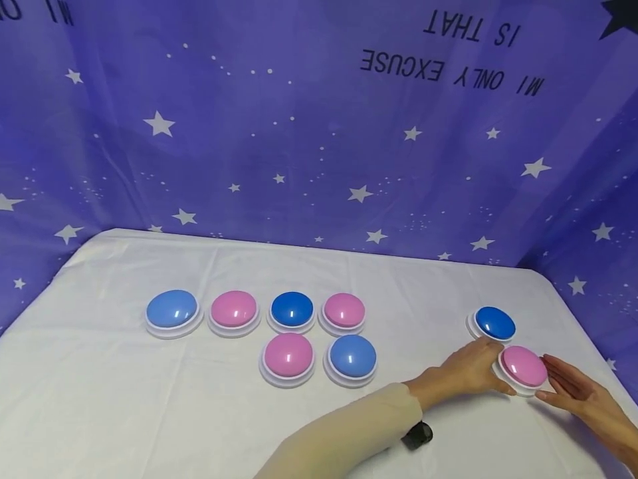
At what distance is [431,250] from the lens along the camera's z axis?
2.300ft

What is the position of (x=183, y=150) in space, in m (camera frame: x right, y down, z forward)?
(-0.220, -0.160, 0.518)

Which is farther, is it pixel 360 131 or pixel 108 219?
pixel 108 219

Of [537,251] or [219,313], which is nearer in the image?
[219,313]

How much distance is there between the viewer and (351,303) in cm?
55.4

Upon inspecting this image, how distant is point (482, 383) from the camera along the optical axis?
42.4 centimetres

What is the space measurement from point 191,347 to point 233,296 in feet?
0.340

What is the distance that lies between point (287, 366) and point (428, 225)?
1.345ft

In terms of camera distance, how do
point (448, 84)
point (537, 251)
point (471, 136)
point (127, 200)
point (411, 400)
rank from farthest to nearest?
point (537, 251) > point (127, 200) > point (471, 136) > point (448, 84) > point (411, 400)

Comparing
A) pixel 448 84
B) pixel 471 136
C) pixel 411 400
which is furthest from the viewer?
pixel 471 136

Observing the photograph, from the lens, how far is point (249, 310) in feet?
1.723

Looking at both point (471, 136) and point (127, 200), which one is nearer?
point (471, 136)

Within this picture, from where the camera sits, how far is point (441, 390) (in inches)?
15.82

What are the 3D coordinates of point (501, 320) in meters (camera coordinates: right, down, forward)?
(0.344, 0.170, 0.574)

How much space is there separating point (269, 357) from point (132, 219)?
42.2 cm

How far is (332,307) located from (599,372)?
502 mm

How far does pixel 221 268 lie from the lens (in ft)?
2.028

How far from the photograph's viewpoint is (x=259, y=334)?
50.8 cm

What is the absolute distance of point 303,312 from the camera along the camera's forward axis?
53.3 centimetres

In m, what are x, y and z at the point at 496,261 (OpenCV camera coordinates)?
(0.425, 0.059, 0.729)

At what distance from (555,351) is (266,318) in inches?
20.90

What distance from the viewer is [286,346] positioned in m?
0.476

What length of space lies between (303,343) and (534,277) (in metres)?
0.595
